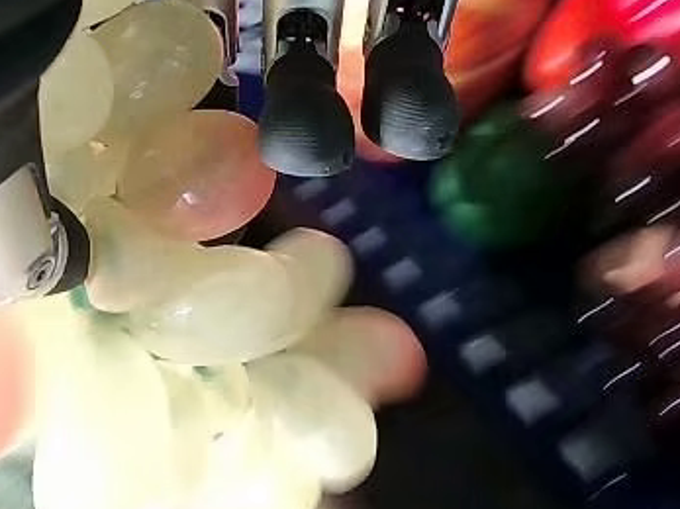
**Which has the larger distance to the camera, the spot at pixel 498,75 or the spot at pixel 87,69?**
Depth comparison of the spot at pixel 498,75 and the spot at pixel 87,69: the farther is the spot at pixel 498,75.

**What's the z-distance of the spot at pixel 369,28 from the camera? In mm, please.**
The range from the camera to the spot at pixel 369,28 is 139 millimeters.

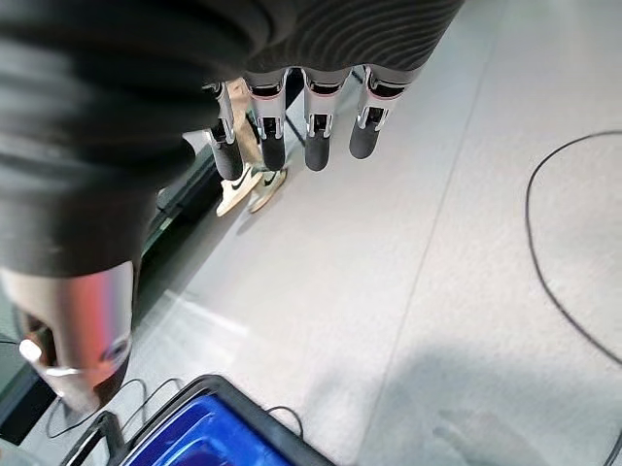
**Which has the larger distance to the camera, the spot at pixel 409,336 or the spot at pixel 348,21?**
Depth comparison of the spot at pixel 409,336 and the spot at pixel 348,21: the farther is the spot at pixel 409,336.

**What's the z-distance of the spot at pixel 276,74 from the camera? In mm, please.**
The range from the camera to the spot at pixel 276,74 is 108 millimeters.

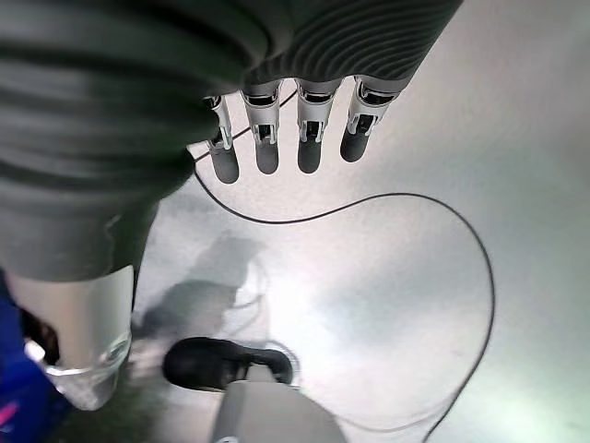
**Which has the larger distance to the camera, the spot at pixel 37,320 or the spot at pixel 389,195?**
Depth comparison of the spot at pixel 37,320 and the spot at pixel 389,195: the farther is the spot at pixel 389,195.

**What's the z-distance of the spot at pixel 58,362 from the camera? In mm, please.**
The range from the camera to the spot at pixel 58,362 is 69 millimeters.

